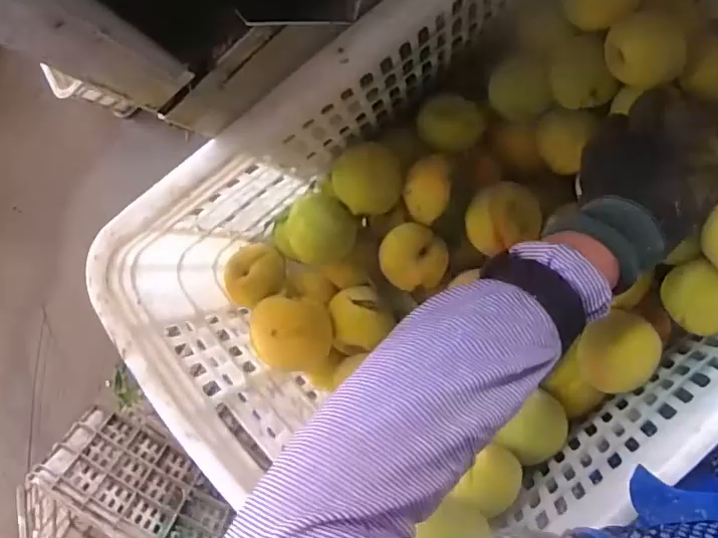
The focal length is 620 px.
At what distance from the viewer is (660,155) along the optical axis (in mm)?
367

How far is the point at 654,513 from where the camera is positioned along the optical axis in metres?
0.274

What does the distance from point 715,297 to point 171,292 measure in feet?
1.333

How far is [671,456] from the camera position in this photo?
32.8 cm

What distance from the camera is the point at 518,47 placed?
1.608 feet

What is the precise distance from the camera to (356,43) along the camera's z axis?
0.349 metres

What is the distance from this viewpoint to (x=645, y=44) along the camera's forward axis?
0.402 meters

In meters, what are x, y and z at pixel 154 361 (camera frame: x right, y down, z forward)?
(-0.134, 0.061, 0.380)

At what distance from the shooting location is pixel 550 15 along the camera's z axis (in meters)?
0.463

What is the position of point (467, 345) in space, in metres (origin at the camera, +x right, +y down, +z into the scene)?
(0.052, 0.038, 0.296)

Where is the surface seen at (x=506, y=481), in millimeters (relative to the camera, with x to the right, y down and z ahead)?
(102, 161, 433)

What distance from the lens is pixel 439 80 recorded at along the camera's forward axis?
1.732 feet

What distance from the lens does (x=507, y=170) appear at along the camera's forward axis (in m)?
0.538
